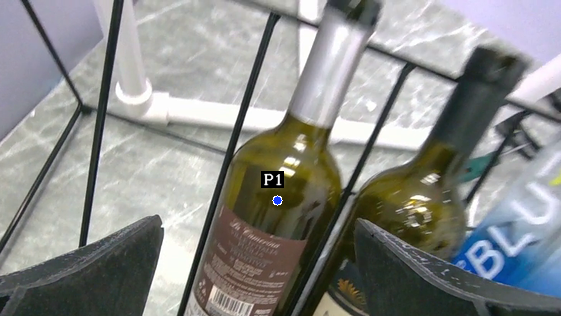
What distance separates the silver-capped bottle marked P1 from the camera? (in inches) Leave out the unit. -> 7.3
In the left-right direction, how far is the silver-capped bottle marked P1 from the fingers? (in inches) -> 0.4 right
